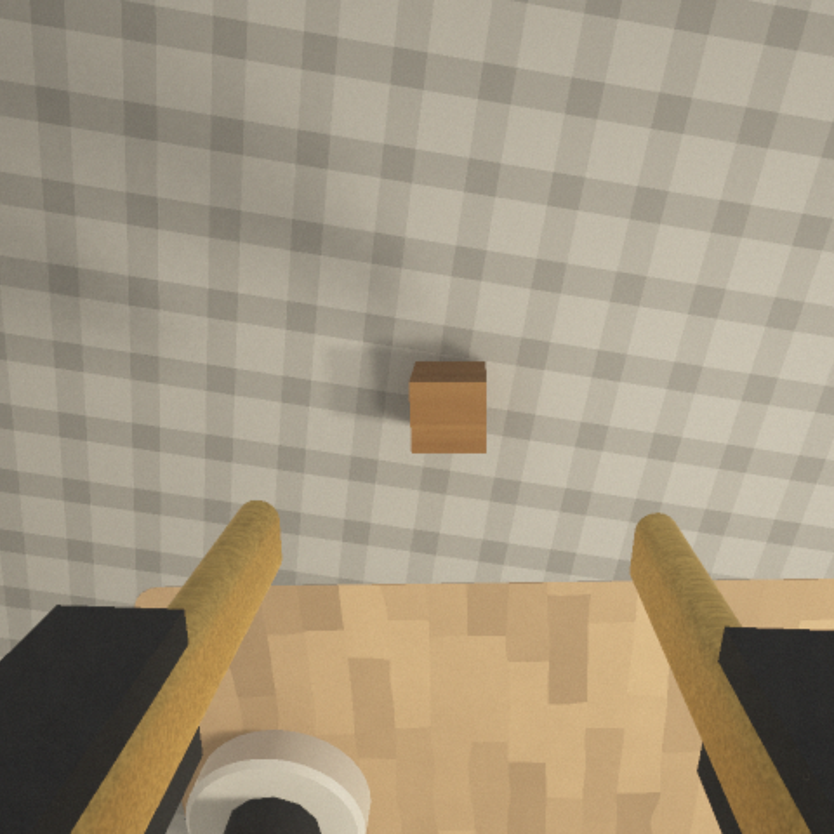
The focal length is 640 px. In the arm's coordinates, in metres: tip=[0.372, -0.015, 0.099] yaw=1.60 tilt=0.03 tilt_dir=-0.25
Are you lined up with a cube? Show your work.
Cube: at (449, 407)
Where the gripper would land: (462, 409)
Gap right in the picture ≈ -0.005 m
Gap up in the picture ≈ 0.000 m
Picture right, in the arm's axes = (cos(yaw), sin(yaw)) = (cos(1.60), sin(1.60)) = (-0.029, 1.000)
Picture up, in the arm's axes = (-sin(yaw), cos(yaw)) = (-1.000, -0.029)
Move = gap right · picture right + gap up · picture up = -0.005 · (-0.029, 1.000) + 0.000 · (-1.000, -0.029) = (0.000, -0.005) m
Target = tip + move = (0.372, -0.015) + (0.000, -0.005) = (0.372, -0.020) m
Distance to move = √(0.000² + (-0.005)²) = 0.005 m
Lined up (within 0.02 m)? 0.005 < 0.02, so yes
